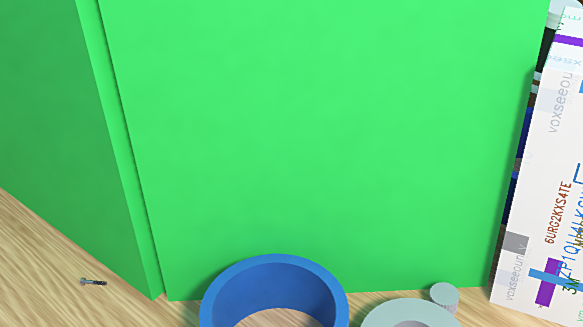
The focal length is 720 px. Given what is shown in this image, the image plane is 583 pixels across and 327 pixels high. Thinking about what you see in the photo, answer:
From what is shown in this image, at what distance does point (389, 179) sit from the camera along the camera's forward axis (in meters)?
0.439

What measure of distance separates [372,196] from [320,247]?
55 millimetres

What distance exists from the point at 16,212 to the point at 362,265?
28.6cm

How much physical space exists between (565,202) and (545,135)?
0.158 ft

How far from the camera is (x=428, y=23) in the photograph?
1.205ft

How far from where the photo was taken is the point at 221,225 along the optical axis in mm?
460

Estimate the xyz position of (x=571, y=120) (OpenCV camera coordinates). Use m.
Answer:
(0.148, -0.023, 0.384)

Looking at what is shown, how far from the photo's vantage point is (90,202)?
18.98 inches

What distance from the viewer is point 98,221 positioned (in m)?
0.491

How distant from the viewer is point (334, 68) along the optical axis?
0.384 meters

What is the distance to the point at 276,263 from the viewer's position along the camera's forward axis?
1.543ft

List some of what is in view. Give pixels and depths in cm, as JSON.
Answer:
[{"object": "cap", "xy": [445, 296], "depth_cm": 48.7}]

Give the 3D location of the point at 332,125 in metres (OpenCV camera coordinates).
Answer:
(0.023, -0.022, 0.409)

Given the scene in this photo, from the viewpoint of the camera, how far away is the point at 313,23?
1.197 feet
